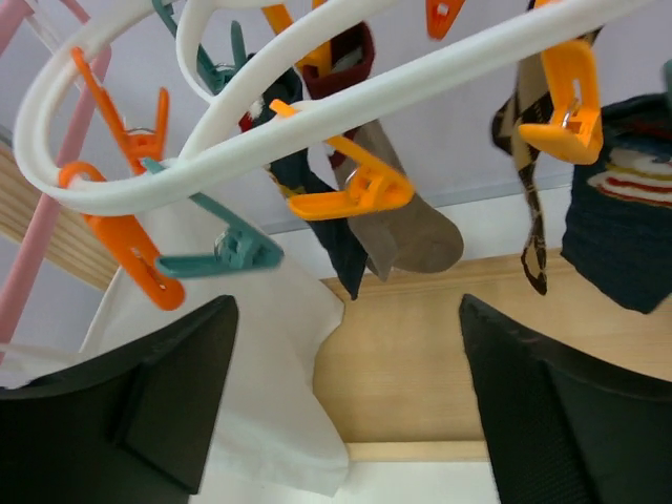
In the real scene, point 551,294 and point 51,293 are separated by 736 mm, point to point.
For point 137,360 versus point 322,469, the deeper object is point 322,469.
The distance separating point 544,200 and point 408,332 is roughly 283 mm.
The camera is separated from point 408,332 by 562 mm.
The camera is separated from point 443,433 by 485 mm.
